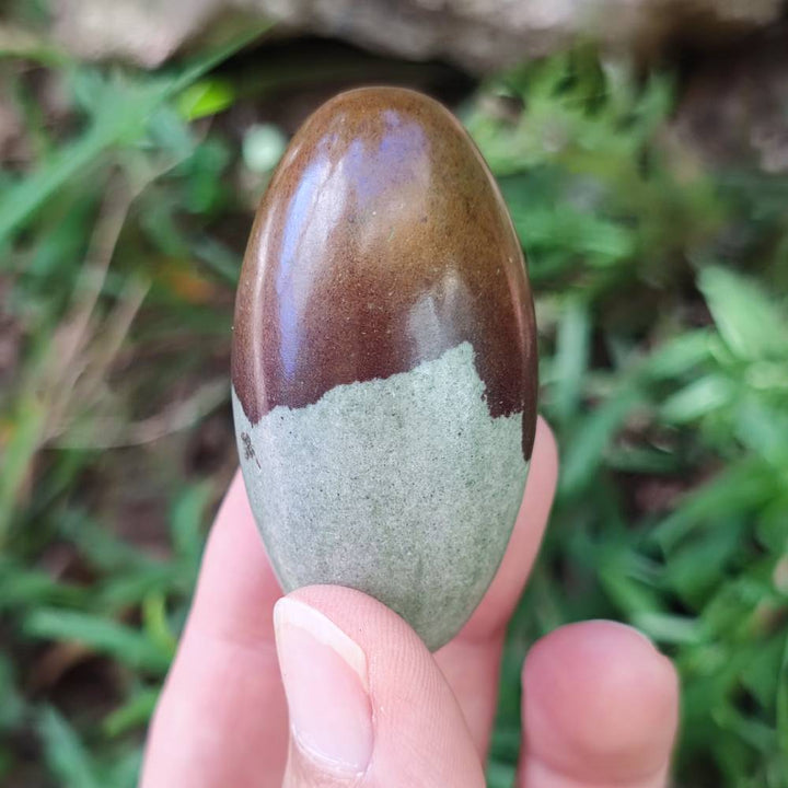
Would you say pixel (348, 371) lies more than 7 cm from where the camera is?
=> Yes.
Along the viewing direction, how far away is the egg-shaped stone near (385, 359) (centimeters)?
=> Approximately 14.0 cm.
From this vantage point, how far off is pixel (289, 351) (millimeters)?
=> Approximately 143 mm.
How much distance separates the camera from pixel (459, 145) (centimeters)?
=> Approximately 14.3 cm.
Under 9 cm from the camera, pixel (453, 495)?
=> No.
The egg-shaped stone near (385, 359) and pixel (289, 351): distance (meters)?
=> Approximately 0.011 m.
